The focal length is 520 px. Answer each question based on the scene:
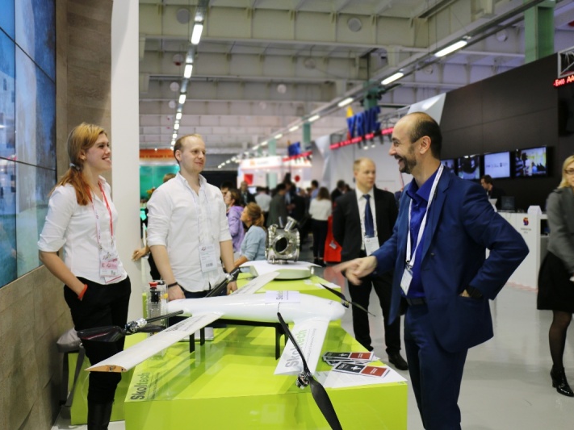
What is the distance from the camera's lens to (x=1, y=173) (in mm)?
2385

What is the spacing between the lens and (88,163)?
2262 millimetres

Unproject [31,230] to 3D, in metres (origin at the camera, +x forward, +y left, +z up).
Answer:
(2.97, 1.47, -0.09)

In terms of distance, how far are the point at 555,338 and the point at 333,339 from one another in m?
1.77

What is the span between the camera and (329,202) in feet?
33.6

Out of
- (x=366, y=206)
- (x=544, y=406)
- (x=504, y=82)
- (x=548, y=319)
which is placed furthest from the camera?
(x=504, y=82)

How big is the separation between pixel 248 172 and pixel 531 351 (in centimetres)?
1957

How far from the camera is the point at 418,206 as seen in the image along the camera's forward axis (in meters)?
2.04

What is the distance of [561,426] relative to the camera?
9.82 ft

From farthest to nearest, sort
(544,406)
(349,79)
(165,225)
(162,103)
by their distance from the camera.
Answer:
(162,103), (349,79), (544,406), (165,225)

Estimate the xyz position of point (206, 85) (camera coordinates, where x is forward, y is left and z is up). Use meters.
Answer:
(16.08, 2.50, 3.99)

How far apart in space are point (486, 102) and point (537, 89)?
1580 millimetres

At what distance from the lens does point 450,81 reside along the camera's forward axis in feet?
49.4

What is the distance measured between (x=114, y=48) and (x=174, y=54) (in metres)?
9.73

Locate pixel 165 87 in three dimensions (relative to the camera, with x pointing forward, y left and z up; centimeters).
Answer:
(1602, 376, 393)

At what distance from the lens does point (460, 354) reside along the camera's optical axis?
1944 mm

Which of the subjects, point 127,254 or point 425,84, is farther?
point 425,84

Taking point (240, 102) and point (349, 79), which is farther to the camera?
point (240, 102)

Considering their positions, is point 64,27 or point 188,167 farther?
point 64,27

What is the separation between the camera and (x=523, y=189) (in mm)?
10019

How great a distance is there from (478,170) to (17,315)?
1026 cm

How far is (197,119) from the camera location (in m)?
22.5

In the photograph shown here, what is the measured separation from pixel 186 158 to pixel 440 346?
151 centimetres
